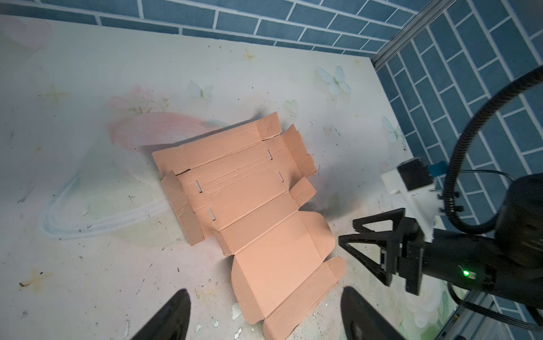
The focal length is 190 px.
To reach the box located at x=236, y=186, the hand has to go left.
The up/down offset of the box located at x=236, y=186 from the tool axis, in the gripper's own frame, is 6.0 cm down.
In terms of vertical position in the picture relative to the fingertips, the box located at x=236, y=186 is further up.
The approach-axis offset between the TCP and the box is 23.1 cm.
